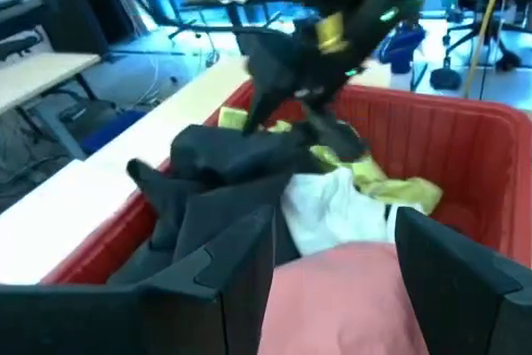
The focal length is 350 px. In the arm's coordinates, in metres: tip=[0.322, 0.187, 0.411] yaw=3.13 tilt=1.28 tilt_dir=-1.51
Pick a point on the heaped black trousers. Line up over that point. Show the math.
Heaped black trousers: at (225, 159)
Spot straight below the gripper: below the image
Error right in the image ≈ -0.145 m
Error up in the image ≈ 0.268 m
Image right, in the arm's axes = (cos(yaw), sin(yaw)) = (cos(3.13), sin(3.13)) = (-1.000, 0.012)
Image up, in the arm's axes = (-sin(yaw), cos(yaw)) = (-0.012, -1.000)
Move = error right × image right + error up × image up = -0.145 × (-1.000, 0.012) + 0.268 × (-0.012, -1.000) = (0.142, -0.270) m
New position = tip + move = (0.322, 0.187) + (0.142, -0.270) = (0.464, -0.083) m
Distance to move = √(0.142² + (-0.270)²) = 0.305 m
Lined up to begin with (within 0.02 m)? 0.305 ≥ 0.02, so no
